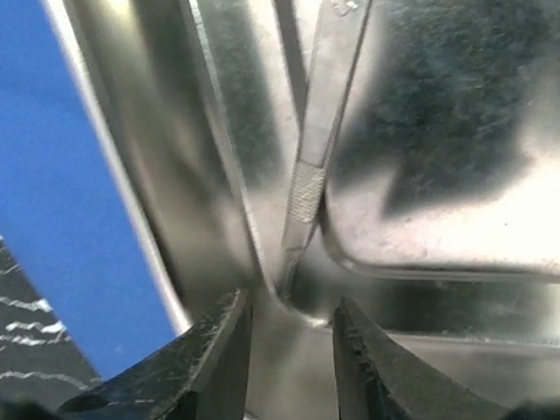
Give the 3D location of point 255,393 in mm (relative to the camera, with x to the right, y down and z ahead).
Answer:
(-7, 58, 166)

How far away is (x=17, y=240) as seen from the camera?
0.743 feet

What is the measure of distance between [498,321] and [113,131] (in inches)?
4.92

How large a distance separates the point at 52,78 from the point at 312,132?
0.285 feet

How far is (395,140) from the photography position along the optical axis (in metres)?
0.15

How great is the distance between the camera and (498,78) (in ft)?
0.42

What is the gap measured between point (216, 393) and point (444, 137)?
0.289ft

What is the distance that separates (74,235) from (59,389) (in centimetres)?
12.7

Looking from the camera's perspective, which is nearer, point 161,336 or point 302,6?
point 302,6

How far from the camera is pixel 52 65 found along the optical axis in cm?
17.3

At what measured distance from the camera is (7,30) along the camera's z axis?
17.2cm

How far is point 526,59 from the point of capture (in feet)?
0.41

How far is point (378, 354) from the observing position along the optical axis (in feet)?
0.32

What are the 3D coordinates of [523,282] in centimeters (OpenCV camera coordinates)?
(7.1, 2.1, 15.4)

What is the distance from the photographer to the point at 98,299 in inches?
8.99

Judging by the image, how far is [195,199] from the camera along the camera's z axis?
153 mm

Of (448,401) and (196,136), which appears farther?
(196,136)

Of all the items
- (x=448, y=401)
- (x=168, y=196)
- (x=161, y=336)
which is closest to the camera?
(x=448, y=401)

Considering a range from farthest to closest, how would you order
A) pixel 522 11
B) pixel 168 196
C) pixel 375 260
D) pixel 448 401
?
pixel 375 260 → pixel 168 196 → pixel 522 11 → pixel 448 401

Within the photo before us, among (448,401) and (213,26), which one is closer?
(448,401)

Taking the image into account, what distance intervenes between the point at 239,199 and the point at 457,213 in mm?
67

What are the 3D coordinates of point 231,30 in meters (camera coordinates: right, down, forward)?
(-0.013, -0.048, 0.147)

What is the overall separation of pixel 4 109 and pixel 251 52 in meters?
0.10
